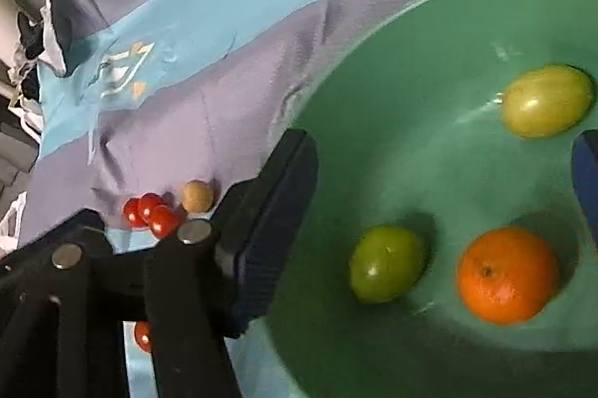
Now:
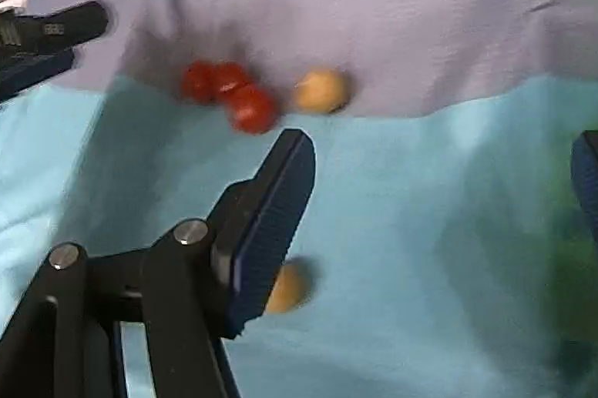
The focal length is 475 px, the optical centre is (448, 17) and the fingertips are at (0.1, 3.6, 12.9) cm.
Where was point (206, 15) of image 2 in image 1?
[130, 166]
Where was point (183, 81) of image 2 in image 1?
[125, 217]
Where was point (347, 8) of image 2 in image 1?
[203, 132]
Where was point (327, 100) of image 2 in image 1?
[199, 202]
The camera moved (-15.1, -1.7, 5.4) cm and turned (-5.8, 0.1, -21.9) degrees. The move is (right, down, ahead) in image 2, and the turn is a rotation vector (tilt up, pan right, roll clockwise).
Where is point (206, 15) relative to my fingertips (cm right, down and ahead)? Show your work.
Same point in image 1: (130, 166)
Lens distortion: too large to triangulate
Depth ~ 31.3 cm
Right of the camera ~ -17.6 cm
Down from the camera ~ -0.2 cm
From the fingertips = (right, down, depth) - fingertips = (-17.6, -0.2, 31.3) - (0.1, 3.6, 12.9) = (-17.7, -3.8, 18.4) cm
If I closed now, would that point be between the fingertips? no
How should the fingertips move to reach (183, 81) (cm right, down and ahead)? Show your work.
Same point in image 1: (125, 217)
Lens distortion: too large to triangulate
Depth ~ 27.3 cm
Right of the camera ~ -17.3 cm
Down from the camera ~ 4.1 cm
From the fingertips = (right, down, depth) - fingertips = (-17.3, 4.1, 27.3) - (0.1, 3.6, 12.9) = (-17.4, 0.5, 14.4) cm
If I closed now, would that point be between the fingertips? no
